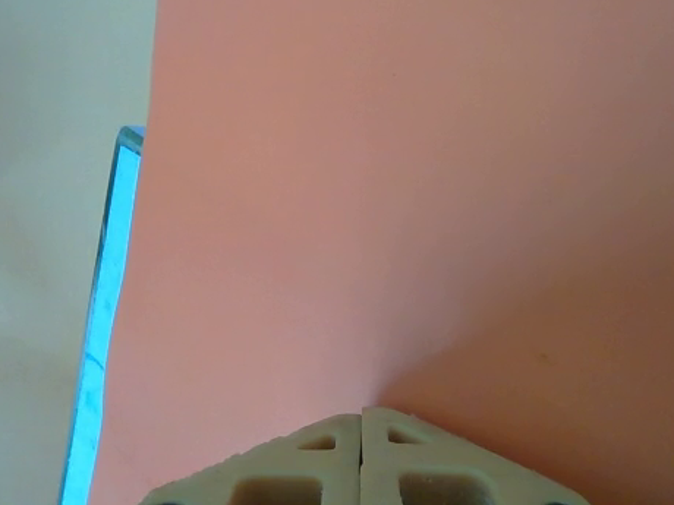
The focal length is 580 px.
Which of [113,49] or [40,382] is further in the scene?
[40,382]

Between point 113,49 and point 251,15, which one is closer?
point 251,15

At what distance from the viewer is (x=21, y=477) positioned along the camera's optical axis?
37.9 cm

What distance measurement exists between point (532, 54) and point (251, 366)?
7.4 cm

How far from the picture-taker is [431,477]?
0.239ft

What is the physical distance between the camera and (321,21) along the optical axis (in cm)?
9.1

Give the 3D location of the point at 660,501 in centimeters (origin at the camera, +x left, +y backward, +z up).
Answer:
(-4.0, -7.1, -3.1)

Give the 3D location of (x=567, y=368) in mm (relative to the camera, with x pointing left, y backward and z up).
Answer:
(-31, -76, -15)

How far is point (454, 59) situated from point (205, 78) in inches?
1.99

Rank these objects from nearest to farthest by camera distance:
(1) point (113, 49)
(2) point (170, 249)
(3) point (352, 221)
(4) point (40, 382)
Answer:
(3) point (352, 221) → (2) point (170, 249) → (1) point (113, 49) → (4) point (40, 382)

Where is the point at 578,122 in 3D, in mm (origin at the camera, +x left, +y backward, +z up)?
(-31, -73, 17)

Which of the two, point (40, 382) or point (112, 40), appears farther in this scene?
point (40, 382)

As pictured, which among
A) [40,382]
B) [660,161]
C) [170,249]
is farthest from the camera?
[40,382]

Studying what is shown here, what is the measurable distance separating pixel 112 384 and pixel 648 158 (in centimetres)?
12.8

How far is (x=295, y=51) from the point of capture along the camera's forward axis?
0.10m

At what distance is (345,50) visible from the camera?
0.294 feet

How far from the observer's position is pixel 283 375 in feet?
0.35

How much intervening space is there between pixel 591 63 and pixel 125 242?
0.10 meters

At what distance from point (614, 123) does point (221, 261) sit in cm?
7.4

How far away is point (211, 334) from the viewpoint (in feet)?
0.39

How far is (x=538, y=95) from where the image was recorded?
0.07m

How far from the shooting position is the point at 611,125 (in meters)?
0.07

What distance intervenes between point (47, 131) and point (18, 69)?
0.171ft
